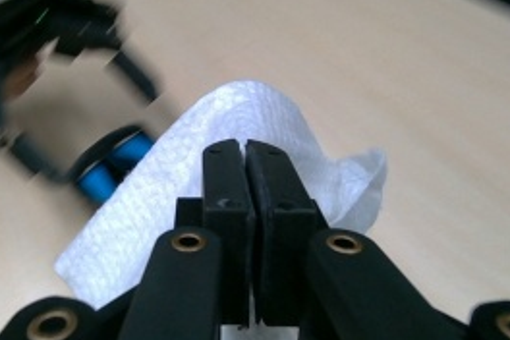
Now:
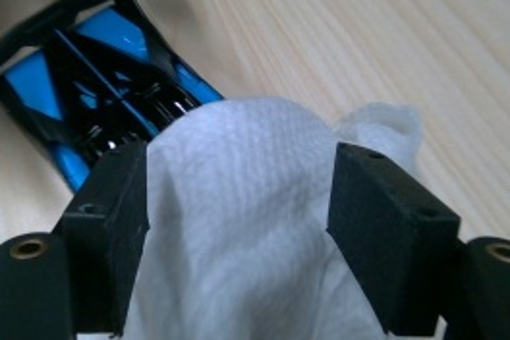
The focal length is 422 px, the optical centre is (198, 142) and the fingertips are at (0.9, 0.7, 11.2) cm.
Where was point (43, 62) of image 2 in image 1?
[105, 169]
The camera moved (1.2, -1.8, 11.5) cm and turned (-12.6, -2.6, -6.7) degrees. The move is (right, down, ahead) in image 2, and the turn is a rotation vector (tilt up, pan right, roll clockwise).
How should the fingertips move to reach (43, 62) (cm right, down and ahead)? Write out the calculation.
Match in image 1: (105, 169)
Lens distortion: small
Corrected for the turn = (105, 169) rotated by (12.6, 2.6, 6.7) degrees = (127, 66)
Parallax in x = 127 − 43 = 84 px
Pixels from centre = 127 − 198 = -71 px
Depth = (focal length × move right − pixels from centre × move ahead) ÷ parallax = (422 × 1.2 − (-71) × 11.5) ÷ 84 = (506.4 − (-816.5)) ÷ 84 = 1322.9 ÷ 84 = 15.7 cm
Right of the camera = (x − centre x) × depth ÷ focal length = (43 − 198) × 15.7 ÷ 422 = -5.8 cm
Down from the camera = (y − centre y) × depth ÷ focal length = (62 − 142) × 15.7 ÷ 422 = -3.0 cm
From the fingertips = (right, down, depth) − fingertips = (-5.8, -3.0, 15.7) − (0.9, 0.7, 11.2) = (-6.7, -3.7, 4.5) cm
Between the fingers? no
